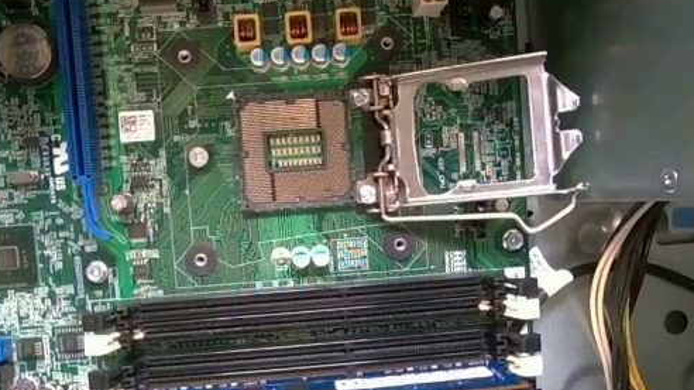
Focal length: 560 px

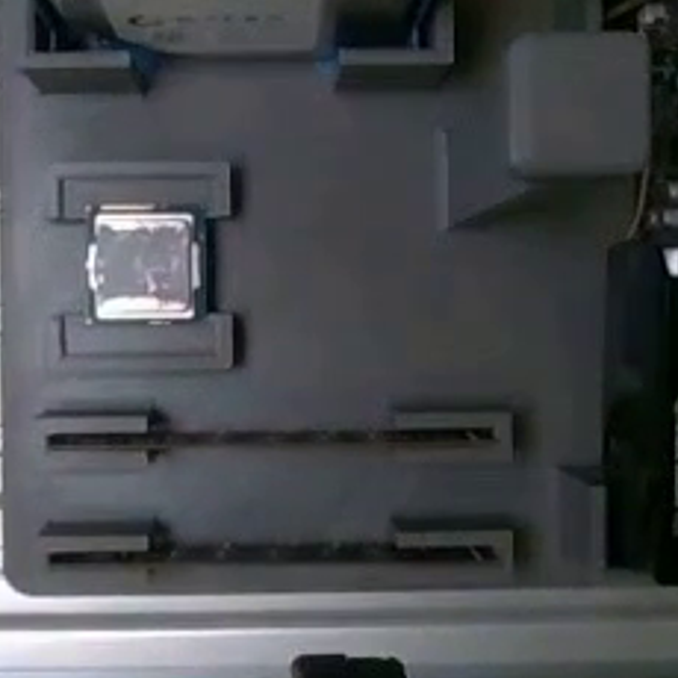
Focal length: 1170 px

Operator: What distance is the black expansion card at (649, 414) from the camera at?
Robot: Approximately 12.2 inches.
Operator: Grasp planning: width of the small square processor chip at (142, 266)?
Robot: Approximately 1.4 inches.
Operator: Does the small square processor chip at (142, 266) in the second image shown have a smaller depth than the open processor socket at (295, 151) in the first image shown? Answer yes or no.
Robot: No.
